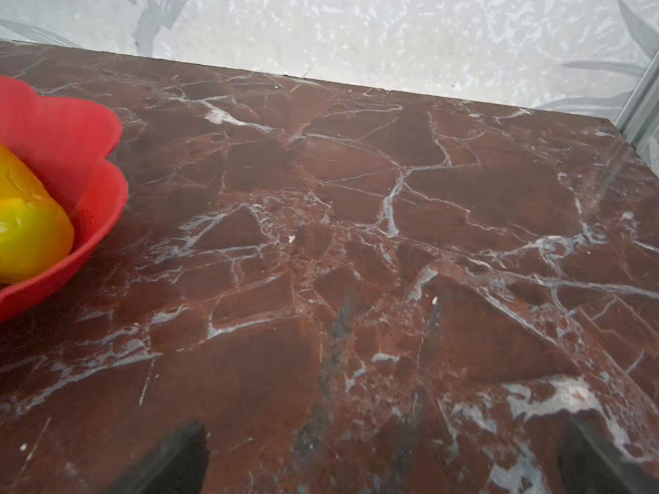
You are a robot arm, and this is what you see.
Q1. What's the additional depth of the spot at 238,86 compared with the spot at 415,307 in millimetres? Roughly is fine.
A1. 175 mm

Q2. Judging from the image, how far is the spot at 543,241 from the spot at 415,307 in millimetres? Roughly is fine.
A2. 123 mm

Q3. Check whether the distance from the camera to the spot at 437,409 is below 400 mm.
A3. yes

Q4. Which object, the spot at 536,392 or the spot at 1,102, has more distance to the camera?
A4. the spot at 1,102

